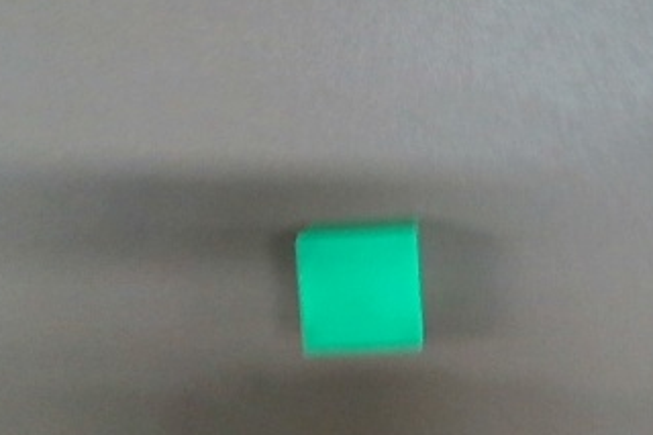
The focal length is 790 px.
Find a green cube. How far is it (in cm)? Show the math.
Location: (358, 272)
Edge pixels: (356, 225), (363, 352)
Apparent span = √((363 − 356)² + (352 − 225)²) = 127 px
True span ≈ 3.7 cm
Depth = focal length × true span ÷ apparent span = 790 × 3.7 ÷ 127 = 23.0 cm
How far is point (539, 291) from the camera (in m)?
0.26
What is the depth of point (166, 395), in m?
0.26
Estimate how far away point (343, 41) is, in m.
0.25
